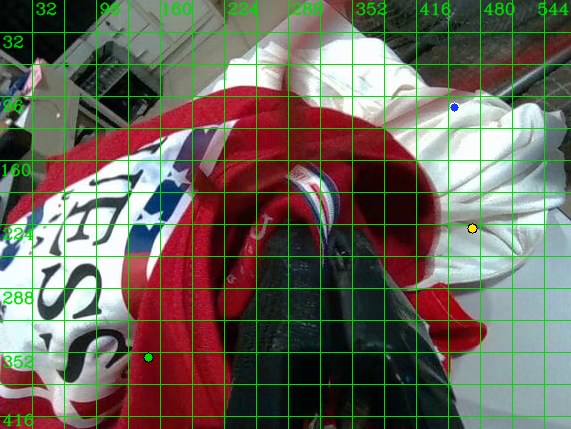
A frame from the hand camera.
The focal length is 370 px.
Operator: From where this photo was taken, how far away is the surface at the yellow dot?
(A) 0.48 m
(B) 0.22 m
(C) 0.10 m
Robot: B
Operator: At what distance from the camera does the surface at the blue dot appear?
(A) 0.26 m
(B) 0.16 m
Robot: A
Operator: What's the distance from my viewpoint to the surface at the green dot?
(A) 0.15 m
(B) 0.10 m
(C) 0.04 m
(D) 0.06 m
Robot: B
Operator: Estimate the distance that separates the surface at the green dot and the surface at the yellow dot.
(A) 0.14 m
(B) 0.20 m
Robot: B
